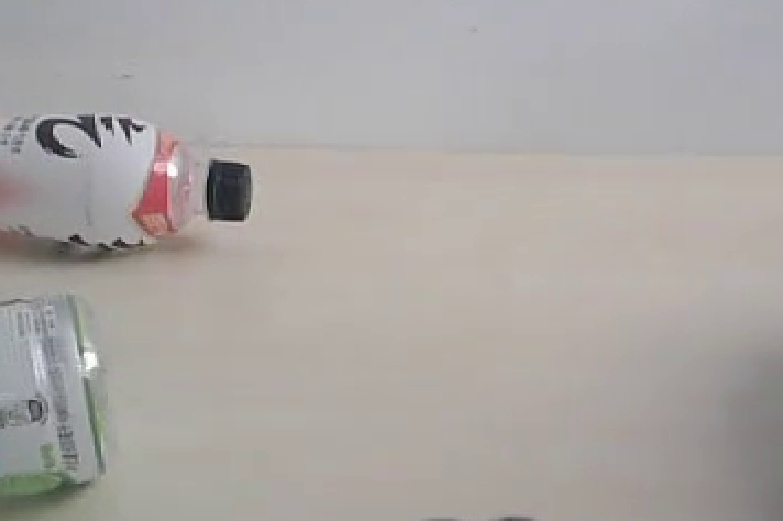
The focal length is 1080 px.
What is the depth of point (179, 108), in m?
0.67
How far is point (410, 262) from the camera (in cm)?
56.8
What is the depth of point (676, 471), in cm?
43.2
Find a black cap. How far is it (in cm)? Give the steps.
Position in the image: (229, 176)
Edges: (225, 218), (231, 163)
Apparent span = √((231 - 225)² + (218 - 163)²) = 55 px
True span ≈ 2.8 cm
Depth = focal length × true span / apparent span = 1080 × 2.8 / 55 = 55.0 cm
